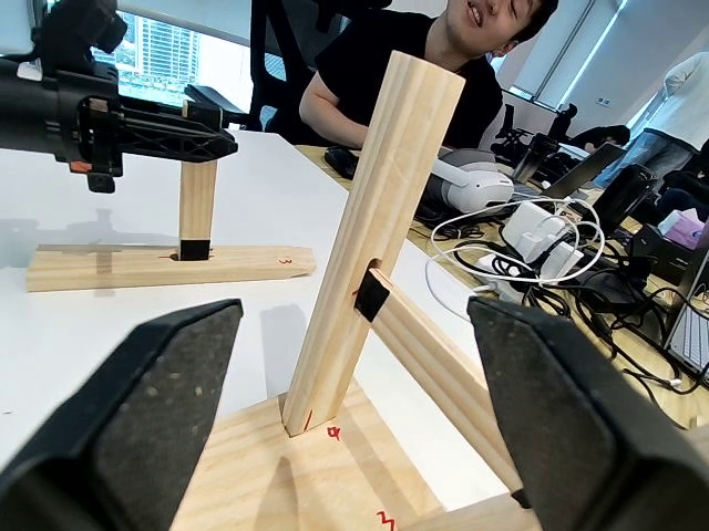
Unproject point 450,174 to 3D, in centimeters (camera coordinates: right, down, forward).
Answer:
(17.6, -20.4, 61.6)

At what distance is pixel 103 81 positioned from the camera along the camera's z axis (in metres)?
0.197

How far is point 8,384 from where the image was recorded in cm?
20.2

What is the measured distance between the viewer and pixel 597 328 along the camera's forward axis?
530 mm

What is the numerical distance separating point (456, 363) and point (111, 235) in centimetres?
34.6

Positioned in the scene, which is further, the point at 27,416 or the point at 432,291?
the point at 432,291

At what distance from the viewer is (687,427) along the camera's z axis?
41.3 centimetres

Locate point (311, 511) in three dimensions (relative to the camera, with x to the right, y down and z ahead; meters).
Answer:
(-0.023, 0.123, 0.183)

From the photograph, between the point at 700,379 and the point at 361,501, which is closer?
the point at 361,501

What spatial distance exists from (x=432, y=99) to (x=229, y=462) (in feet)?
0.703

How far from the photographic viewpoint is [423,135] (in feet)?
0.516

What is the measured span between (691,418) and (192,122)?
2.144ft

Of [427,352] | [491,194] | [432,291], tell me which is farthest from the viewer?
[491,194]

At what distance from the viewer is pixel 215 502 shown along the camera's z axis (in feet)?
0.566

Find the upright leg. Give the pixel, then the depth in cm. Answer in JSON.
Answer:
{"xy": [371, 221], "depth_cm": 16.4}

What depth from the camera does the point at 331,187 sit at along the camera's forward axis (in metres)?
0.589

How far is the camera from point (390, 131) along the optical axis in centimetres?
14.9

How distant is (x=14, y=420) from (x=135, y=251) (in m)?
0.154
